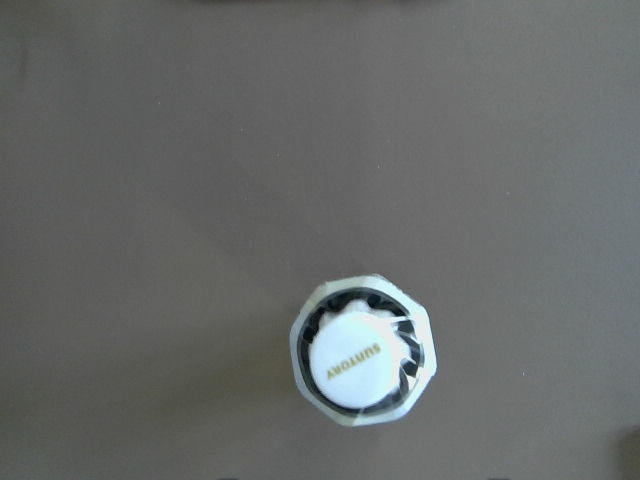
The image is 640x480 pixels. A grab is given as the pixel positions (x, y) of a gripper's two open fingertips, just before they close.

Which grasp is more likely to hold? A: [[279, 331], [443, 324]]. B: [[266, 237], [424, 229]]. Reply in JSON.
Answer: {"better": "A", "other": "misses"}

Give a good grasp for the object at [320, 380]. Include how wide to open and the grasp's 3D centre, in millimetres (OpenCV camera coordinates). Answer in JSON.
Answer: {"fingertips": [[357, 282], [399, 447]], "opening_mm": 87, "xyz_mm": [30, 66, 246]}

